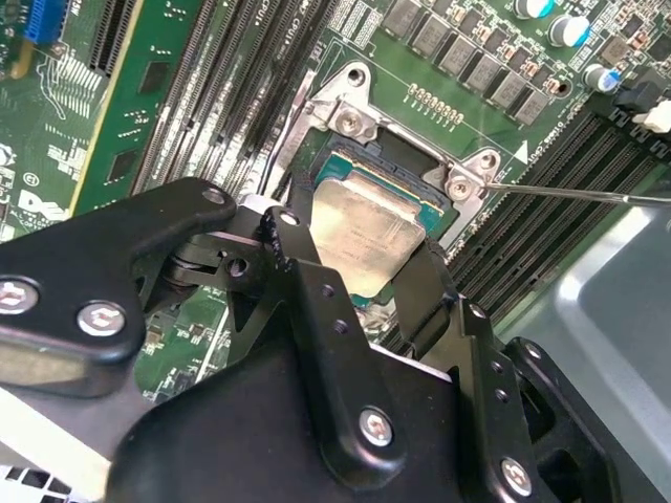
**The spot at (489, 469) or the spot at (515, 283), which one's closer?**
spot at (489, 469)

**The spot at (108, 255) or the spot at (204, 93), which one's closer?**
spot at (108, 255)

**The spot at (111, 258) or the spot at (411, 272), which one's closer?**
spot at (111, 258)

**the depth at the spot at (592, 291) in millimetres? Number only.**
166

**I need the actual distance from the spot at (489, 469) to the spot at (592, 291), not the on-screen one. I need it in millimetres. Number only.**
129

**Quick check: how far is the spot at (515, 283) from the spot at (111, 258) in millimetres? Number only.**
157

